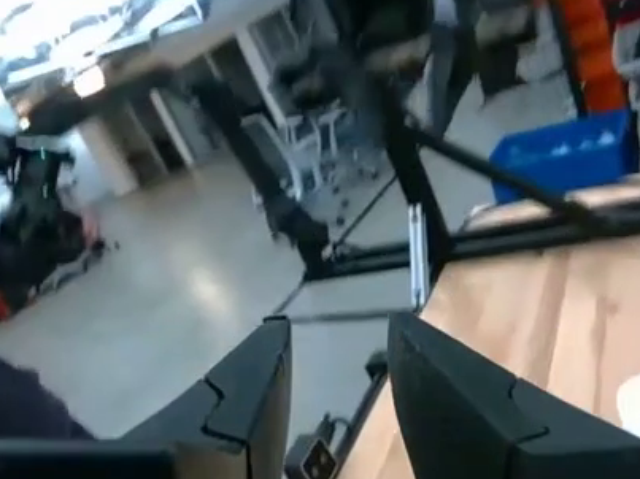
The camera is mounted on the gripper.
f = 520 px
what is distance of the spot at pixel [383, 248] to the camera I'd say 932 millimetres.
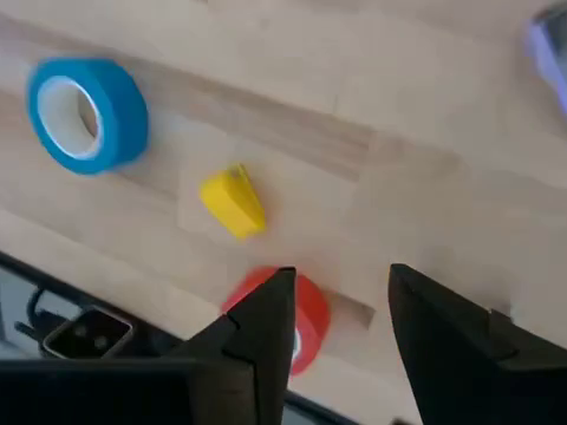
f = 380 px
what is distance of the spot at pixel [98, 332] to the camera I'd say 273 millimetres.
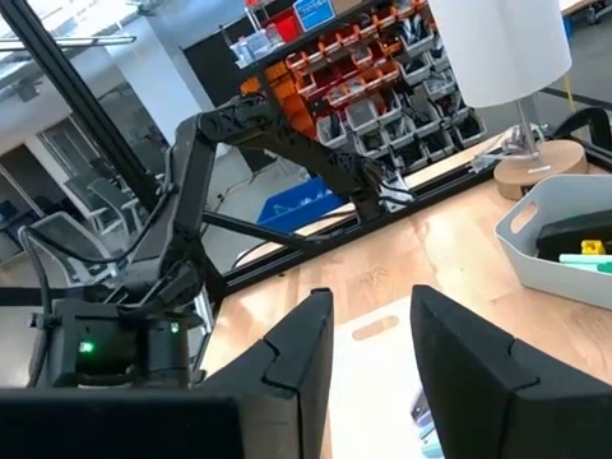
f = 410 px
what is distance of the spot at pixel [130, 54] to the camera I'd say 4862 millimetres.
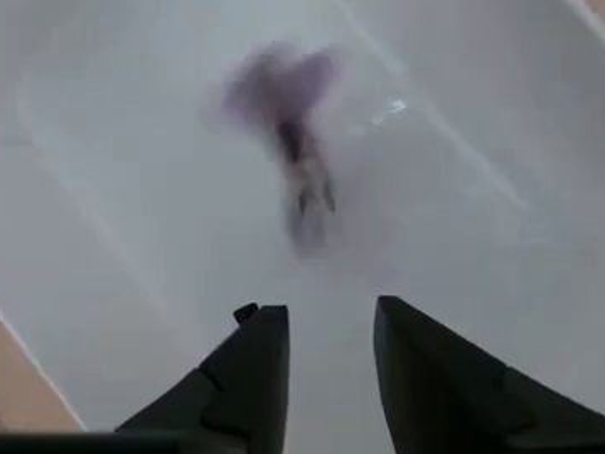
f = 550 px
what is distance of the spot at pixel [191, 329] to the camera I'd say 185 millimetres.
